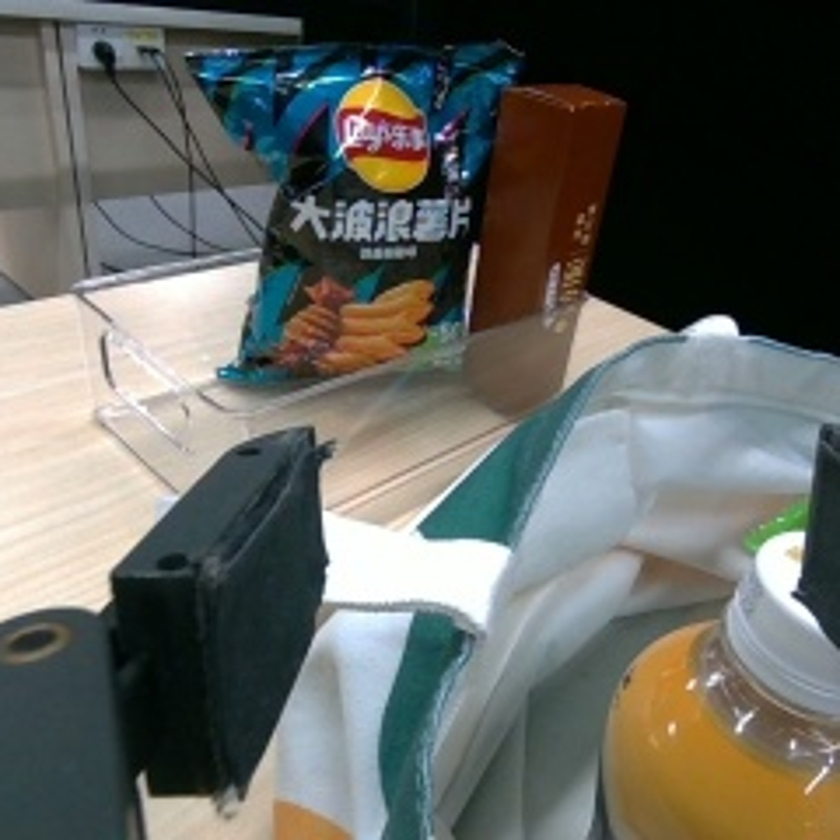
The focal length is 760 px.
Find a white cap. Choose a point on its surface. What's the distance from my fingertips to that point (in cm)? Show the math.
Where the fingertips would meet: pixel (573, 463), depth ≈ 11.2 cm
White cap: pixel (785, 649), depth ≈ 12.9 cm
Forward = object depth - fingertip depth = 12.9 - 11.2 = 1.7 cm
Right of the fingertips ≈ 3.8 cm
Down from the fingertips ≈ 3.3 cm
Straight-line distance = √(forward² + right² + down²) = √(1.7² + 3.8² + 3.3²) = 5.3 cm
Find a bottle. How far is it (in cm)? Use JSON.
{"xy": [747, 743], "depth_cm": 13.8}
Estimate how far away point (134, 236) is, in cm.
223.5
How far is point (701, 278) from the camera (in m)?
1.31
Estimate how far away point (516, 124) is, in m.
0.41
